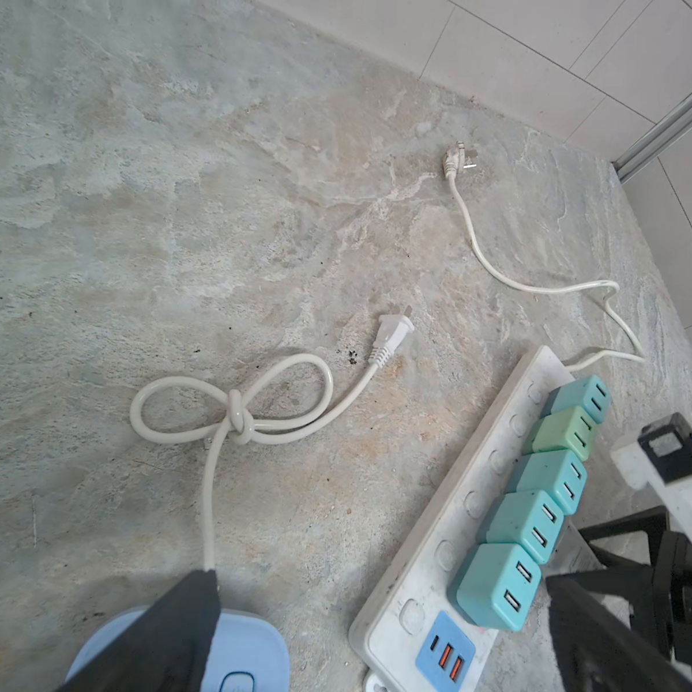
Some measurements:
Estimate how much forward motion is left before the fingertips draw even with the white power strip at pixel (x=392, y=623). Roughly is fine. 8cm
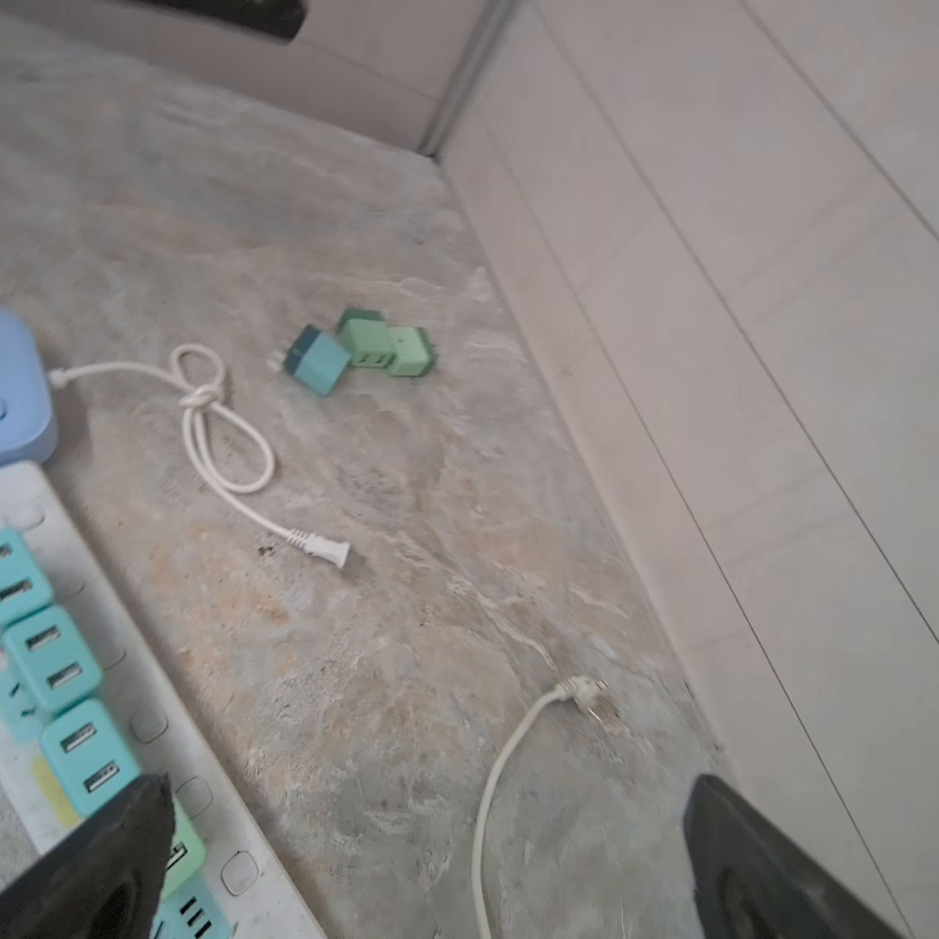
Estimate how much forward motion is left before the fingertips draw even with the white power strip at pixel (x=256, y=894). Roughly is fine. 10cm
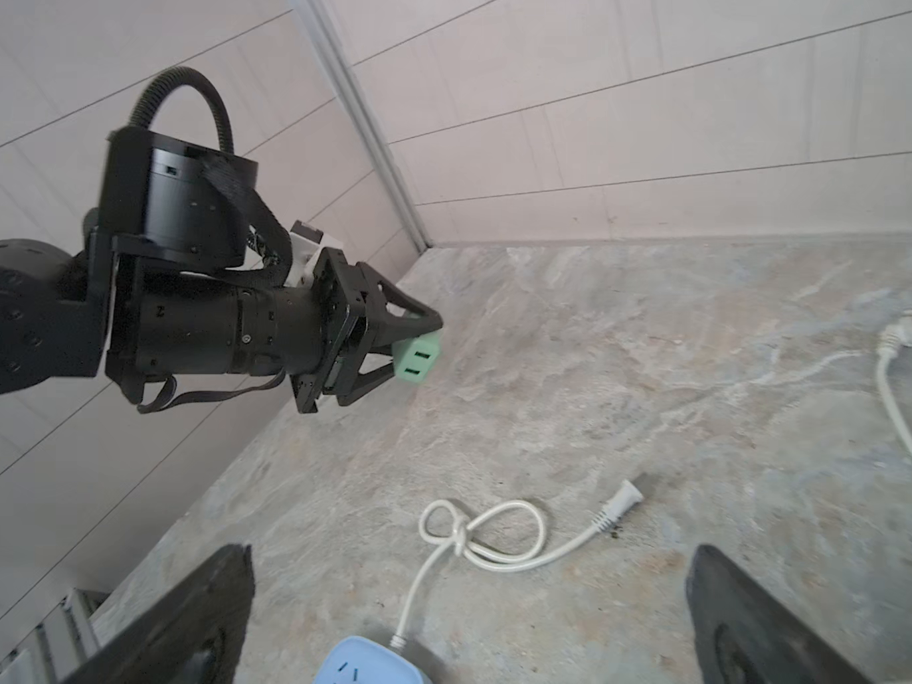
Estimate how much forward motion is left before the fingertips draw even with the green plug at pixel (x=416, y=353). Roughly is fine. 21cm
